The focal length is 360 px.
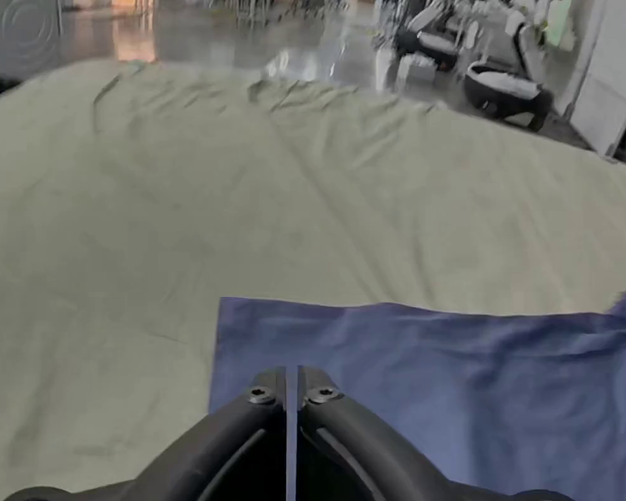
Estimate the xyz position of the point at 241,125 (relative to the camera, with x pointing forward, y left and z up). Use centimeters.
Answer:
(56.1, 11.7, 20.6)

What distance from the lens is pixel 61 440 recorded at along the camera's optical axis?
0.181 meters

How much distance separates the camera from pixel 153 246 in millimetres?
330

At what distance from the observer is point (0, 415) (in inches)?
6.89

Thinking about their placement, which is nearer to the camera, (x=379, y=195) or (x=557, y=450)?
(x=557, y=450)

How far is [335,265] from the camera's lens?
1.153 ft

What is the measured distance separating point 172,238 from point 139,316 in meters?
0.099

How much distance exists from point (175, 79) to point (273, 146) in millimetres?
388

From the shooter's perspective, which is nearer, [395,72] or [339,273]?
[339,273]

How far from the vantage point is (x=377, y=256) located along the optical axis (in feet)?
1.213

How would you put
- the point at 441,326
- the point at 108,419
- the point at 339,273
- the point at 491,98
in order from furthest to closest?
the point at 491,98
the point at 339,273
the point at 441,326
the point at 108,419

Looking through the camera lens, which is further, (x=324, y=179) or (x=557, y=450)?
(x=324, y=179)

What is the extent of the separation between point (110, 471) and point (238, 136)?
47.4cm

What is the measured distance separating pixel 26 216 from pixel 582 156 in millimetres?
1179

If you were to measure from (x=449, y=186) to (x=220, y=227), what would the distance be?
1.130 ft

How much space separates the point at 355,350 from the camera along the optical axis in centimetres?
27.6

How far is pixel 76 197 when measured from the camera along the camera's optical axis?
362mm

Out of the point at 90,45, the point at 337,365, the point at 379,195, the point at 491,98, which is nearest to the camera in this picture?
the point at 337,365

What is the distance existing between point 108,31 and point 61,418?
513.9 centimetres

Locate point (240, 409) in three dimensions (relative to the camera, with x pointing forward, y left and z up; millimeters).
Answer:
(85, 18, -41)

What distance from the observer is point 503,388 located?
0.264 meters

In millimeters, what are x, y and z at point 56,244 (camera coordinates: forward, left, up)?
(304, 259, 0)

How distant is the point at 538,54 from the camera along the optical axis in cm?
217.9
